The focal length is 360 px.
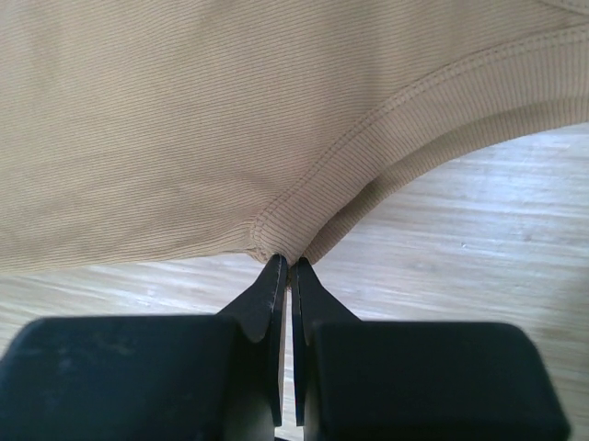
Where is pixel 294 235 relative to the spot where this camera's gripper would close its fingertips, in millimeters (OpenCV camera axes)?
(2, -11, 4)

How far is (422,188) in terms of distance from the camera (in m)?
0.162

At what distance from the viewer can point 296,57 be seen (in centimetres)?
15.0

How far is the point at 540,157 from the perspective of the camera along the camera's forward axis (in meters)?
0.144

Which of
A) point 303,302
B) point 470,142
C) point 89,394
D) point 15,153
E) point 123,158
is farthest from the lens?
point 15,153

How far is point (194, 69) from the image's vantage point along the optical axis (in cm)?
16.6

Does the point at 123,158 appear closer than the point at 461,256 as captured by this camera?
No

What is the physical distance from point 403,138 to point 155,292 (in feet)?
0.597

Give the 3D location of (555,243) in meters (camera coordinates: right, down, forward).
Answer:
(0.113, 0.010, 0.155)

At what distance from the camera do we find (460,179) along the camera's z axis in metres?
0.156

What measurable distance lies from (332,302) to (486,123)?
0.100 metres

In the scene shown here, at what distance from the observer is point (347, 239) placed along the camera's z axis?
18.3 cm

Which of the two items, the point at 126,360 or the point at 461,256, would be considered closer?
the point at 126,360

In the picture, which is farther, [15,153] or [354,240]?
[15,153]

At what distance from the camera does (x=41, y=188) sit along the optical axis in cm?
21.8

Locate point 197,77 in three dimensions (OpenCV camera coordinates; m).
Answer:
(-0.046, -0.066, 0.167)

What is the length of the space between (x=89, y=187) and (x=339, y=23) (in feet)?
0.534

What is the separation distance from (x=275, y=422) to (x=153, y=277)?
0.174 meters

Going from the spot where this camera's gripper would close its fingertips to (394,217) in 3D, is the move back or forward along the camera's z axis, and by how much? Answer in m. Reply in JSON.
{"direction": "forward", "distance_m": 0.022}

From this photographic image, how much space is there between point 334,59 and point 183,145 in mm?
84

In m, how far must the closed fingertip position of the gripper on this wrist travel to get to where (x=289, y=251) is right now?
0.005

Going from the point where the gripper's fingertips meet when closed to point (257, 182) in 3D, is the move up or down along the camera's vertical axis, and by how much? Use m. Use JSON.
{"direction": "up", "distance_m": 0.036}

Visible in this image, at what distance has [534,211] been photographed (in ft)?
0.501

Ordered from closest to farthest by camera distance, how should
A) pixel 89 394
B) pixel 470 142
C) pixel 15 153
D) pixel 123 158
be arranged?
1. pixel 89 394
2. pixel 470 142
3. pixel 123 158
4. pixel 15 153

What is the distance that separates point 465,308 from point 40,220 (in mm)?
255

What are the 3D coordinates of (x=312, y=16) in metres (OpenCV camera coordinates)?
(0.007, -0.082, 0.143)

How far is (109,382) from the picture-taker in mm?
31
